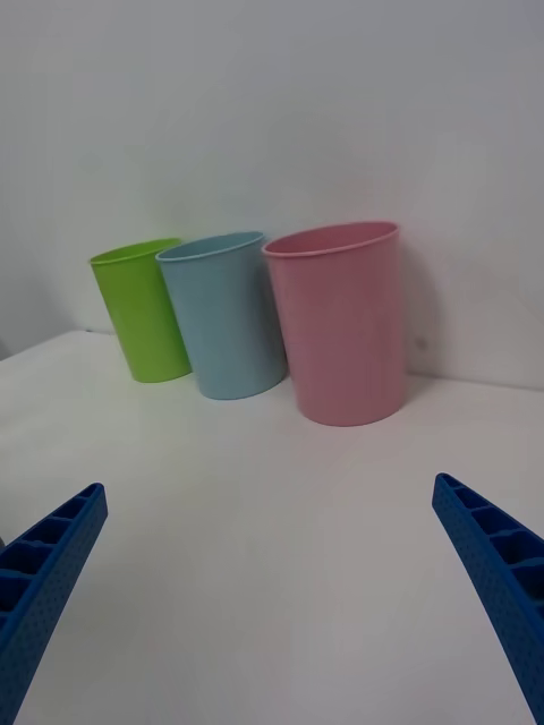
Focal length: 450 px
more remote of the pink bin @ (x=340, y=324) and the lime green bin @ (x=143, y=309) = the lime green bin
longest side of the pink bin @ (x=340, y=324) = 267 mm
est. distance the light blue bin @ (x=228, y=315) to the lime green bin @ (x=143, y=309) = 190 mm
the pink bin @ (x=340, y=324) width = 150 mm
